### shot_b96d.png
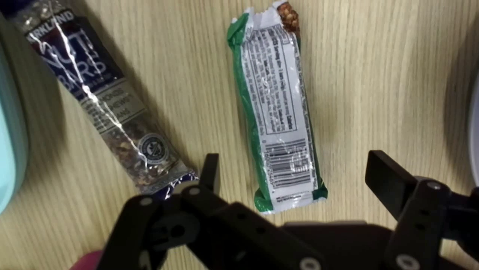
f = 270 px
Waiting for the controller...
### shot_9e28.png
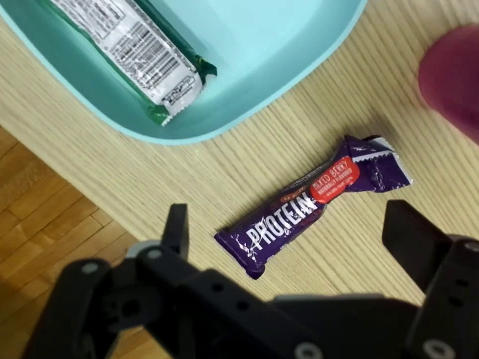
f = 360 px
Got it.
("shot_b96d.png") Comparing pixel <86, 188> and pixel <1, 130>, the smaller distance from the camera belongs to pixel <1, 130>.
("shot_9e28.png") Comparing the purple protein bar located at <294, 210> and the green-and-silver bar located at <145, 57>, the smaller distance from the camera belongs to the green-and-silver bar.
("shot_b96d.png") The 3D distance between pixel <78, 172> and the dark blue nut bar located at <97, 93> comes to 7.4 cm.
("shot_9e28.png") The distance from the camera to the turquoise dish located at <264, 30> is 22.7 cm.
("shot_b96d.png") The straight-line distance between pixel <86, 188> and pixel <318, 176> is 16.8 cm.
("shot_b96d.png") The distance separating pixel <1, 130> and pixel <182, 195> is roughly 12.4 cm.
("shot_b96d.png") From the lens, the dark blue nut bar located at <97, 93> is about 16.1 cm away.
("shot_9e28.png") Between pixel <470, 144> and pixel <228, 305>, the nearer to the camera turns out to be pixel <228, 305>.
